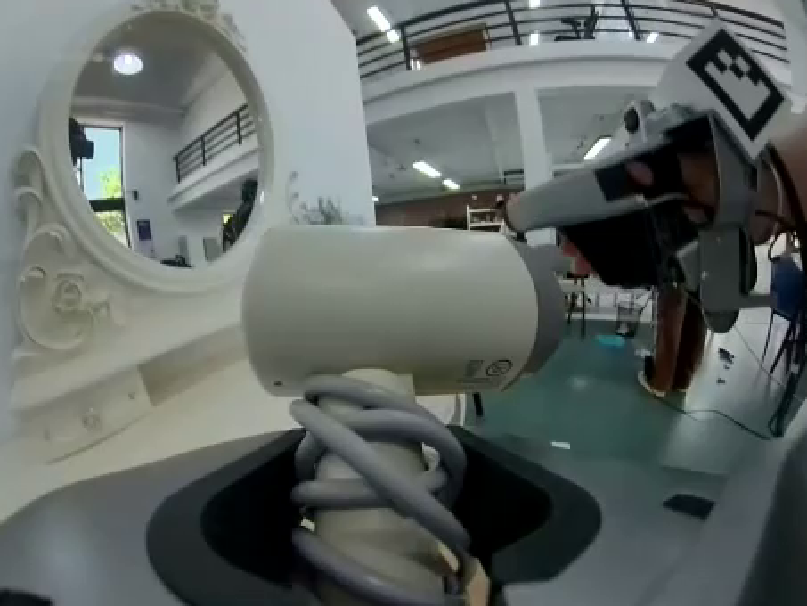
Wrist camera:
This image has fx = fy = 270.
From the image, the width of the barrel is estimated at 2.1 inches.
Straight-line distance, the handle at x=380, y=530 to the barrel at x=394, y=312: 2.5 inches.
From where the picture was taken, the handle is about 2.3 inches away.
